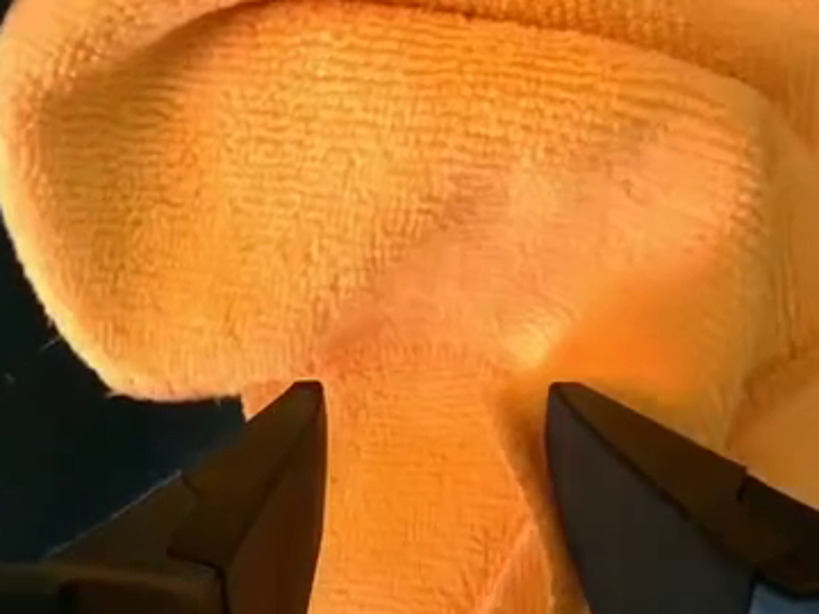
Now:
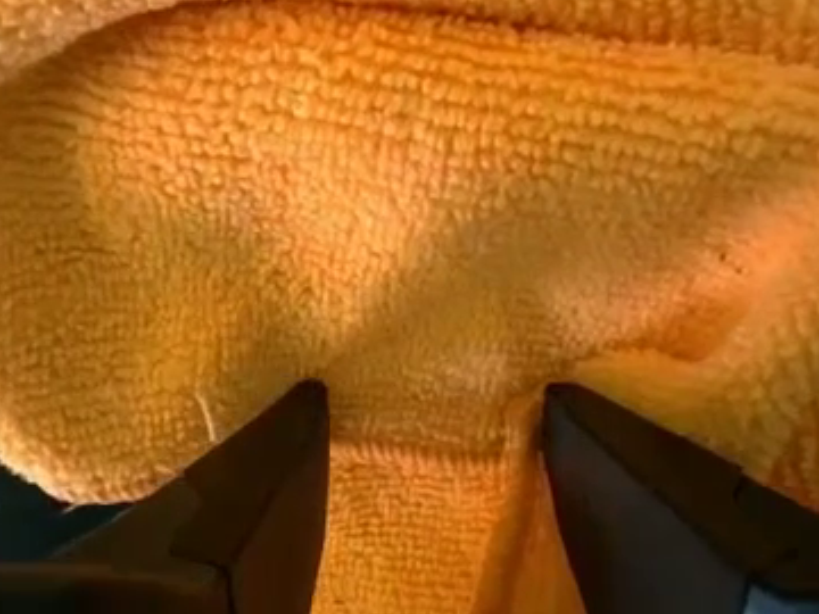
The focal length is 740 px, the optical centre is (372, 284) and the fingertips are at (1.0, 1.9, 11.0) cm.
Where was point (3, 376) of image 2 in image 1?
[79, 281]
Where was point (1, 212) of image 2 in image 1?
[104, 161]
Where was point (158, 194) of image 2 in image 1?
[221, 147]
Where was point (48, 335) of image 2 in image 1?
[117, 260]
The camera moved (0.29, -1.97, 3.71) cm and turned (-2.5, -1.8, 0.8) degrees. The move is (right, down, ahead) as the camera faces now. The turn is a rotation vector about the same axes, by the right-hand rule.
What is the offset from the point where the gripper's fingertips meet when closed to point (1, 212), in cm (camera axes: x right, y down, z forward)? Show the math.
Match in image 1: (104, 161)
Lens distortion: small
Corrected for the turn = (104, 161) rotated by (2.5, 1.8, -0.8) degrees = (126, 133)
Shift in x = 126 - 1 = 125 px
Pixels from centre = 126 - 372 = -246 px
Depth = (focal length * move right - pixels from centre * move ahead) / shift = (740 * 0.29 - (-246) * 3.71) / 125 = (214.6 - (-912.66)) / 125 = 1127.26 / 125 = 9.0 cm
Right of the camera = (x - centre x) * depth / focal length = (1 - 372) * 9.0 / 740 = -4.5 cm
Down from the camera = (y - centre y) * depth / focal length = (212 - 284) * 9.0 / 740 = -0.9 cm
From the fingertips = (right, down, depth) - fingertips = (-4.5, -0.9, 9.0) - (1.0, 1.9, 11.0) = (-5.5, -2.8, -2.0) cm
Between the fingers? no
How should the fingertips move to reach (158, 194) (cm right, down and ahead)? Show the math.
Match in image 1: (221, 147)
Lens distortion: small
Corrected for the turn = (221, 147) rotated by (2.5, 1.8, -0.8) degrees = (242, 116)
Shift in x = 242 - 158 = 84 px
Pixels from centre = 242 - 372 = -130 px
Depth = (focal length * move right - pixels from centre * move ahead) / shift = (740 * 0.29 - (-130) * 3.71) / 84 = (214.6 - (-482.3)) / 84 = 696.9 / 84 = 8.3 cm
Right of the camera = (x - centre x) * depth / focal length = (158 - 372) * 8.3 / 740 = -2.4 cm
Down from the camera = (y - centre y) * depth / focal length = (194 - 284) * 8.3 / 740 = -1.0 cm
From the fingertips = (right, down, depth) - fingertips = (-2.4, -1.0, 8.3) - (1.0, 1.9, 11.0) = (-3.4, -2.9, -2.7) cm
Between the fingers? no
